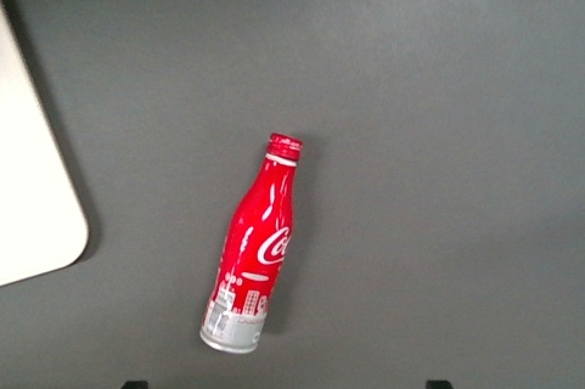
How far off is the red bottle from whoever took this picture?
37.0 centimeters
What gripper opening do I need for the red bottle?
4.8 centimeters
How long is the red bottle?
18.1 centimeters
